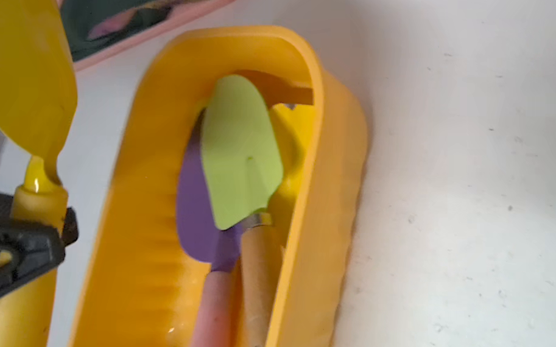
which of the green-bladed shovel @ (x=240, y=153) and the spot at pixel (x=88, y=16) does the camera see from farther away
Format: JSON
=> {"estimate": "spot at pixel (x=88, y=16)"}
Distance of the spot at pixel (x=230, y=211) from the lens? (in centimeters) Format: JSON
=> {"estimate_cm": 26.5}
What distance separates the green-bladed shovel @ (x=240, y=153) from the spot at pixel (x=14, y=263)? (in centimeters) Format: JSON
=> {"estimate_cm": 12.6}
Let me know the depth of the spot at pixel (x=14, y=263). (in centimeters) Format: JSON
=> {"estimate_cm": 16.9}
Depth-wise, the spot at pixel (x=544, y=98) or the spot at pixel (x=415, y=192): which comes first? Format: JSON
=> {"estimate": "spot at pixel (x=544, y=98)"}
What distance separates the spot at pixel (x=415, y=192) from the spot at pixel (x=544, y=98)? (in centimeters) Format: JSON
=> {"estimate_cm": 8.0}
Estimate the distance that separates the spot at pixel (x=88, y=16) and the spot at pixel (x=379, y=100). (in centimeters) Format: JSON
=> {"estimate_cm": 39.6}
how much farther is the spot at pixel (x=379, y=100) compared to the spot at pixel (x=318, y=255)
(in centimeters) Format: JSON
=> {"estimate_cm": 3.9}
